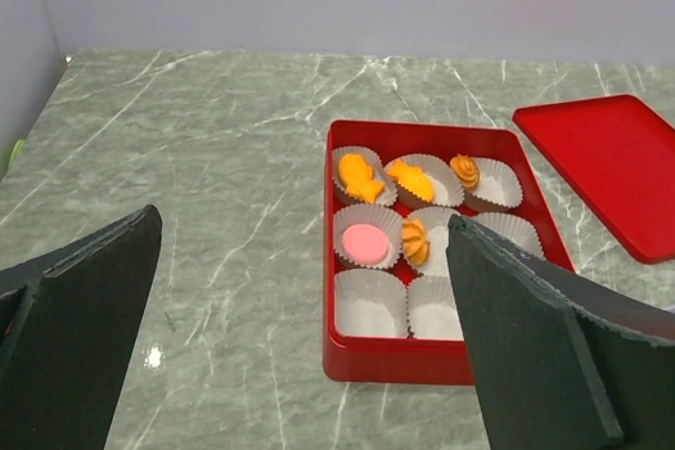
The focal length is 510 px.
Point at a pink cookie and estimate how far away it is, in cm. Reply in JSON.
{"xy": [365, 243], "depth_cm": 47.6}
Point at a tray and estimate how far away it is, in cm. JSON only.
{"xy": [660, 193], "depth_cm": 56.5}
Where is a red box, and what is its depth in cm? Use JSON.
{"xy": [354, 359], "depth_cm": 36.2}
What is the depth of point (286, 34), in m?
0.720
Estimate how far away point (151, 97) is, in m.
0.634
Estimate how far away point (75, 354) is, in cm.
9.9
